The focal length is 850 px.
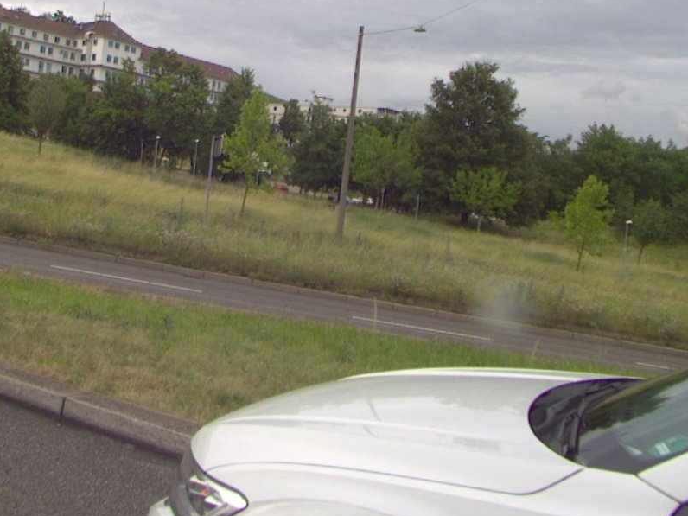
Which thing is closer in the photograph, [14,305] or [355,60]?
[14,305]

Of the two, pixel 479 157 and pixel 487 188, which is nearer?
pixel 487 188

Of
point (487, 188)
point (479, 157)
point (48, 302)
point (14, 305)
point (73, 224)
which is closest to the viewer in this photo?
point (14, 305)

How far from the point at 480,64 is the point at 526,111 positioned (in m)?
5.79

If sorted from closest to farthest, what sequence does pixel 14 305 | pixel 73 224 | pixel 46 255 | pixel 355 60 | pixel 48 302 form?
pixel 14 305
pixel 48 302
pixel 46 255
pixel 73 224
pixel 355 60

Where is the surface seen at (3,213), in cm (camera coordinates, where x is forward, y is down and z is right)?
(2018, -105, -841)

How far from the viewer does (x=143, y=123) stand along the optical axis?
76.8 meters

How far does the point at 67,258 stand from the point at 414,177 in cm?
5118

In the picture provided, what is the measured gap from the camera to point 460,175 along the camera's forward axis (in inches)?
2821

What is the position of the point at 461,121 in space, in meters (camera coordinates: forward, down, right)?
(77.17, -11.72, 10.21)

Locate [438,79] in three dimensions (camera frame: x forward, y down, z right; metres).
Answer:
(78.84, -15.67, 8.52)

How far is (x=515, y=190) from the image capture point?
235 feet

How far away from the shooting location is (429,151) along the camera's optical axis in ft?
253

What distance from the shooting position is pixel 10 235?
773 inches

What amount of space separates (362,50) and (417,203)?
115 feet

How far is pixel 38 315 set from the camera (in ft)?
29.4

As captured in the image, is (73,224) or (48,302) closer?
(48,302)

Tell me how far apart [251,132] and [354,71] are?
708 cm

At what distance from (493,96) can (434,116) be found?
20.8 ft

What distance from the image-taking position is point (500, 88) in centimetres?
7795

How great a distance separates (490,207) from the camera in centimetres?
7076

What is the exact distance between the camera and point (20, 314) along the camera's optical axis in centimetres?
838

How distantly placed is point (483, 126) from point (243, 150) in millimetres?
35845
